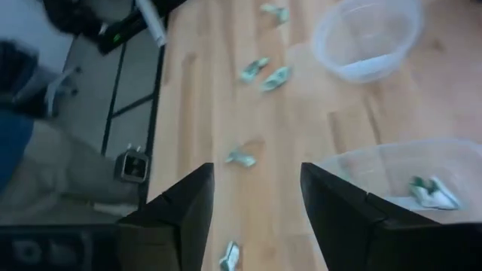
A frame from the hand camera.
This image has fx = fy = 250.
planar TCP move to the packet seen at 429,191 ... Right by 0.153 metres, then down by 0.063 metres.
jaw tips to the packet seen at 429,191 forward along the gripper's pointing direction ... 0.084 metres.
